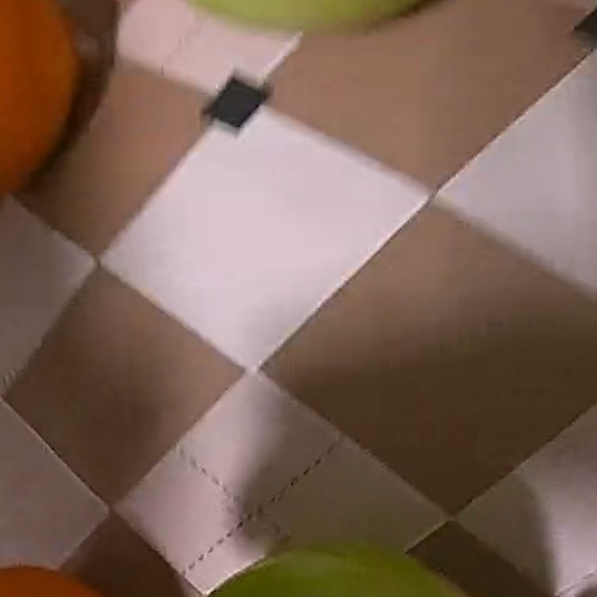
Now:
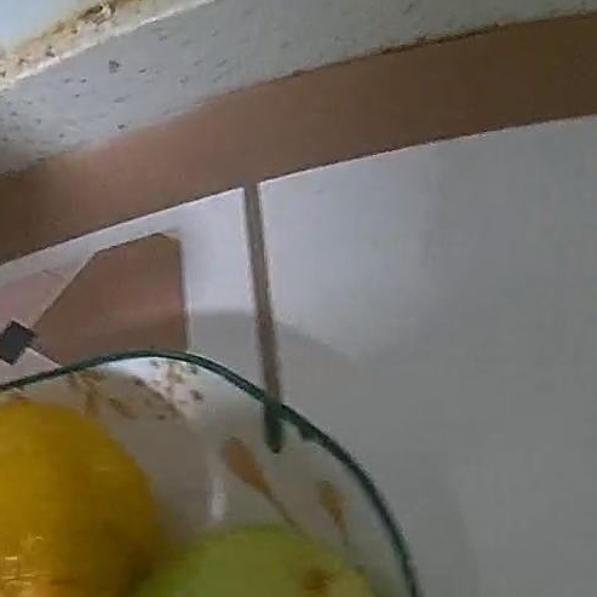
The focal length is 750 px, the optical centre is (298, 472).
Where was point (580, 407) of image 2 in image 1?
out of view
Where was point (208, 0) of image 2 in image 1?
out of view
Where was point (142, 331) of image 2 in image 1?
out of view
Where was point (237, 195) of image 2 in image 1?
out of view
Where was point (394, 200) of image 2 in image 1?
out of view
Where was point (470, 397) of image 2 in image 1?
out of view
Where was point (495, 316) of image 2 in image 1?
out of view
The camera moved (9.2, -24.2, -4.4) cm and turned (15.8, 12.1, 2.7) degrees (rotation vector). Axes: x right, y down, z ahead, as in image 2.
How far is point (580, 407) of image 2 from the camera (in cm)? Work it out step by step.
Match in image 1: out of view, so can't triangulate
Depth by eye ≈ 16.9 cm
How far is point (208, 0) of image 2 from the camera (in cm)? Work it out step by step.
Match in image 1: out of view, so can't triangulate
Depth by eye ≈ 16.8 cm
